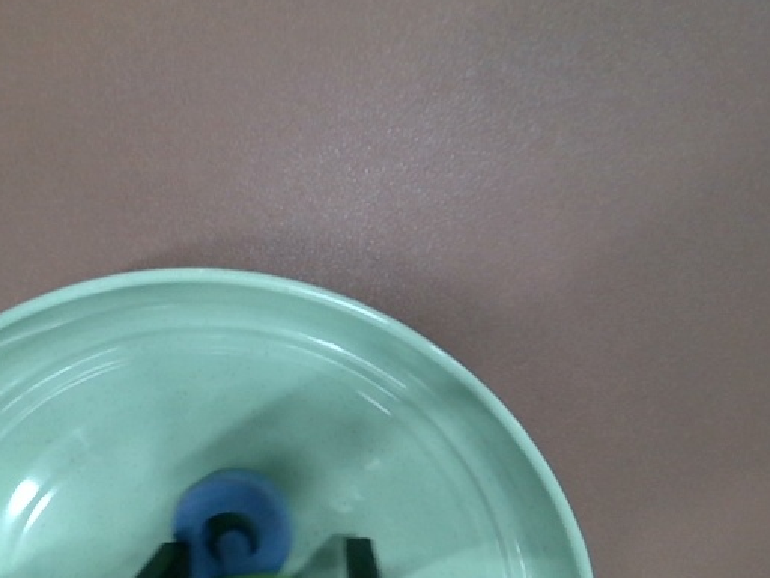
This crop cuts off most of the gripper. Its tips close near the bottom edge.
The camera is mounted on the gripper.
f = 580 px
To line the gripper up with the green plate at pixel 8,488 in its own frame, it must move 0.024 m up.
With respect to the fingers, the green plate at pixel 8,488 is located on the left.
